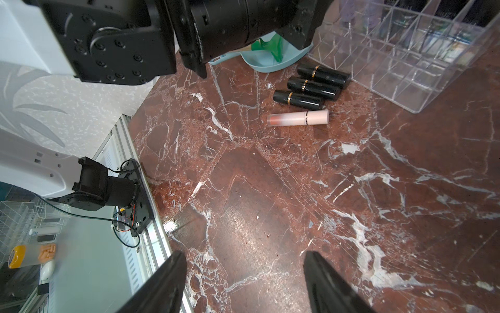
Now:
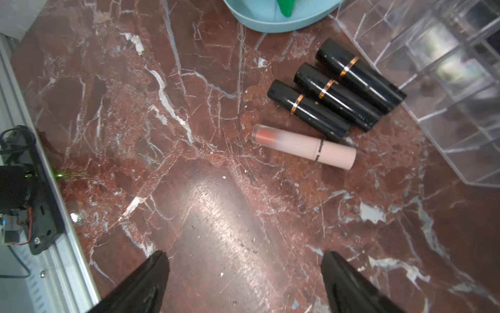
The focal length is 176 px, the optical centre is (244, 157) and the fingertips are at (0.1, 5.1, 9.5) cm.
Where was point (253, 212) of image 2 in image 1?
[274, 170]
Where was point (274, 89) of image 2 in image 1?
[277, 95]
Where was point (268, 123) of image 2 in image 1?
[277, 115]
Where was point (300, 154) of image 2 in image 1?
[296, 123]
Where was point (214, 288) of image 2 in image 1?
[254, 228]
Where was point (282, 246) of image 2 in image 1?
[296, 186]
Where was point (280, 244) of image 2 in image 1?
[294, 185]
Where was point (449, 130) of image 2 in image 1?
[383, 84]
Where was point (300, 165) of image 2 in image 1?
[299, 133]
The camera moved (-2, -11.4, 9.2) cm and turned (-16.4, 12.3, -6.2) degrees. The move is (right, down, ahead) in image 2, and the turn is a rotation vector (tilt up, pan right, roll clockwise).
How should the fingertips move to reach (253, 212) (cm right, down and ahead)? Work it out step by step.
In image 1: (274, 170)
Lens distortion: small
Without the rotation = (274, 170) rotated by (16.4, -12.3, 6.2) degrees = (237, 120)
Disparity in y = 120 − 212 = -92 px
Pixels from centre = 120 − 157 = -37 px
Depth = (focal length × move down − pixels from centre × move ahead) ÷ disparity = (176 × (-11.4) − (-37) × 9.2) ÷ (-92) = (-2006.4 − (-340.4)) ÷ (-92) = -1666 ÷ (-92) = 18.1 cm
Right of the camera ≈ 1.0 cm
Down from the camera ≈ 5.3 cm
Offset = (right, down, depth) − fingertips = (1.0, 5.3, 18.1) − (0.1, 5.1, 9.5) = (0.9, 0.2, 8.6) cm
Between the fingers? no
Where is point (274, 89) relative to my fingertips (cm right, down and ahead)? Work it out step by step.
In image 1: (277, 95)
Lens distortion: small
Without the rotation = (277, 95) rotated by (16.4, -12.3, 6.2) degrees = (251, 35)
Disparity in y = 35 − 89 = -54 px
Pixels from centre = 35 − 157 = -122 px
Depth = (focal length × move down − pixels from centre × move ahead) ÷ disparity = (176 × (-11.4) − (-122) × 9.2) ÷ (-54) = (-2006.4 − (-1122.4)) ÷ (-54) = -884 ÷ (-54) = 16.4 cm
Right of the camera ≈ 2.9 cm
Down from the camera ≈ -5.9 cm
Offset = (right, down, depth) − fingertips = (2.9, -5.9, 16.4) − (0.1, 5.1, 9.5) = (2.8, -11.0, 6.9) cm
Between the fingers? no
